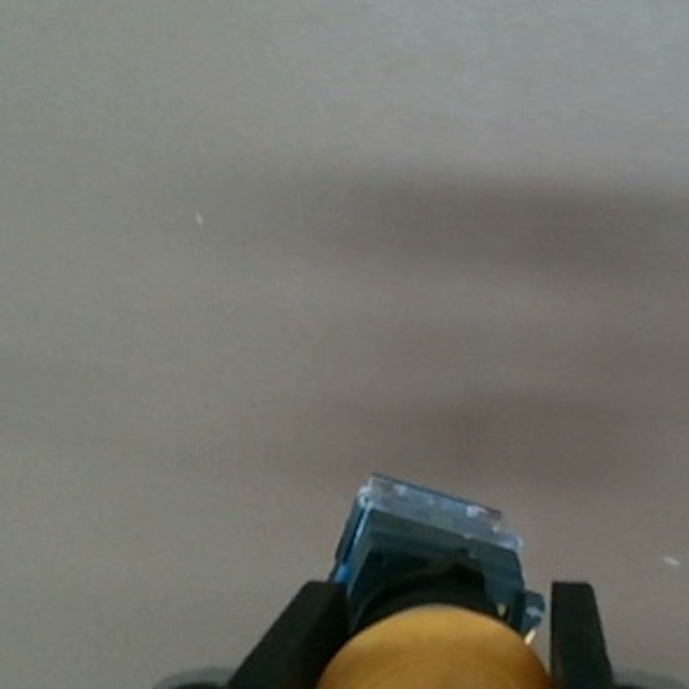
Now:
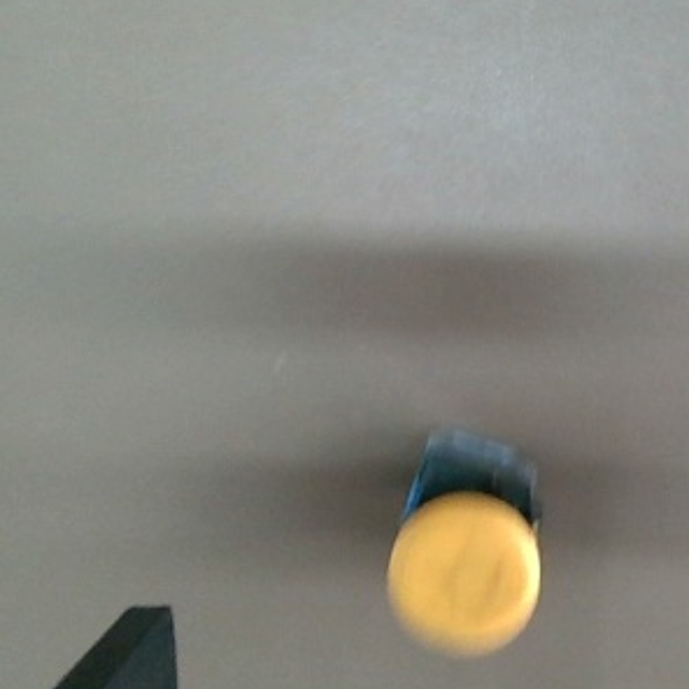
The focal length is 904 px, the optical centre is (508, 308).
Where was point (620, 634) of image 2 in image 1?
[494, 475]
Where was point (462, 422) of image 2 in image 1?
[354, 279]
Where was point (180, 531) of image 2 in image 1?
[111, 366]
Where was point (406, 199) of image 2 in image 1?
[304, 75]
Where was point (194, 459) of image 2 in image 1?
[122, 303]
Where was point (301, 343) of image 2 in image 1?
[213, 203]
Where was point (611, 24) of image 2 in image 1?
out of view
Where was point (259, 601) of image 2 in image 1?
[179, 430]
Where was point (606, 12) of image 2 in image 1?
out of view
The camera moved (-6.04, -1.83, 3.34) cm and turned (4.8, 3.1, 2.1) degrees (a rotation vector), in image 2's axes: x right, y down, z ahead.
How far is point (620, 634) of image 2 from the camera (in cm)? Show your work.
Match in image 1: (494, 475)
Lens distortion: small
Without the rotation = (494, 475) rotated by (-4.8, -3.1, -2.1) degrees = (452, 557)
Disparity in x = 452 - 620 = -168 px
Pixels from centre = 452 - 508 = -56 px
Depth = (focal length · move right - pixels from centre · move ahead) / disparity = (904 · (-6.04) - (-56) · 3.34) / (-168) = (-5460.16 - (-187.04)) / (-168) = -5273.12 / (-168) = 31.4 cm
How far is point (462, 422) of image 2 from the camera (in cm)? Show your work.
Match in image 1: (354, 279)
Lens distortion: small
Without the rotation = (354, 279) rotated by (-4.8, -3.1, -2.1) degrees = (303, 362)
Disparity in x = 303 - 462 = -159 px
Pixels from centre = 303 - 508 = -205 px
Depth = (focal length · move right - pixels from centre · move ahead) / disparity = (904 · (-6.04) - (-205) · 3.34) / (-159) = (-5460.16 - (-684.7)) / (-159) = -4775.46 / (-159) = 30.0 cm
